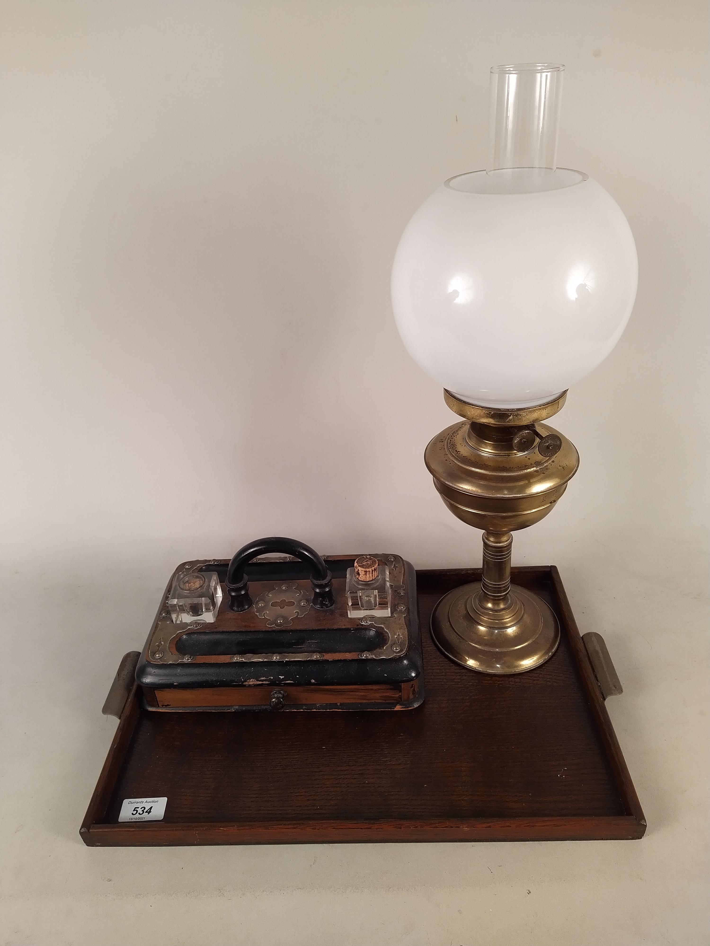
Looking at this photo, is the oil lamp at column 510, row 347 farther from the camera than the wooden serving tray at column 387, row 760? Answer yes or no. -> no
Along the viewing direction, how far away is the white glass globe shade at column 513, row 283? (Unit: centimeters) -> 95.9
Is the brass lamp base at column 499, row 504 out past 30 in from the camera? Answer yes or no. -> yes
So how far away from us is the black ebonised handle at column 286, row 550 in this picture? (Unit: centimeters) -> 121.0
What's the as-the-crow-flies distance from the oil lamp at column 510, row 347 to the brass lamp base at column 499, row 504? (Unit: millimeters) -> 195
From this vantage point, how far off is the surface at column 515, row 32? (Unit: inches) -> 46.2
